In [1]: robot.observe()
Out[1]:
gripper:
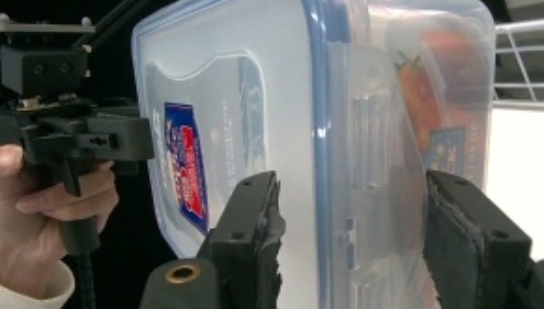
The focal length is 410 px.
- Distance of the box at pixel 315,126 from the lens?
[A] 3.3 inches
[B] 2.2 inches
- A
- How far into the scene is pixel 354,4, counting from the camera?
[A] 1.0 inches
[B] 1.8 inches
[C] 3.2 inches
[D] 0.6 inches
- C
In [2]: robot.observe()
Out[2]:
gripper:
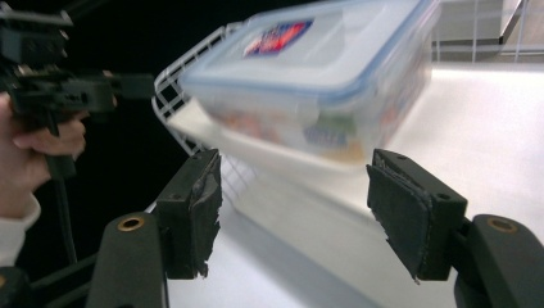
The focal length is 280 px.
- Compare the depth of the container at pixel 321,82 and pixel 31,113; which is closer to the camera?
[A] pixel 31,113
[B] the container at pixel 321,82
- B
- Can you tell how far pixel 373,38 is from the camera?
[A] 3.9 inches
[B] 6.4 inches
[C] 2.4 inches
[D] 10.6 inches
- B
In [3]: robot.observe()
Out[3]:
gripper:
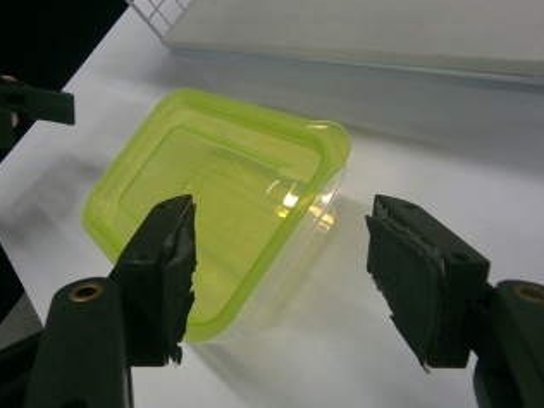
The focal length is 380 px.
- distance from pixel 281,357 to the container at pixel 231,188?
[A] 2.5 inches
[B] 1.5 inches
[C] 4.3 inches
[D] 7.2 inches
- C
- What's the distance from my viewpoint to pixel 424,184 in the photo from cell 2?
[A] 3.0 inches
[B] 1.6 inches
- A
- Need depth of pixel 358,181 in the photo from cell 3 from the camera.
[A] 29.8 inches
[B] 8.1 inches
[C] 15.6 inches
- B
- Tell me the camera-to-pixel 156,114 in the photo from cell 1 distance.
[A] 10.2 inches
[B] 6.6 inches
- A
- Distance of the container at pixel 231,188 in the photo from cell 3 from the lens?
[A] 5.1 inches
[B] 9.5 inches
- B
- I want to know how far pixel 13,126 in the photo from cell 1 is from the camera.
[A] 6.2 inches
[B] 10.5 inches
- B
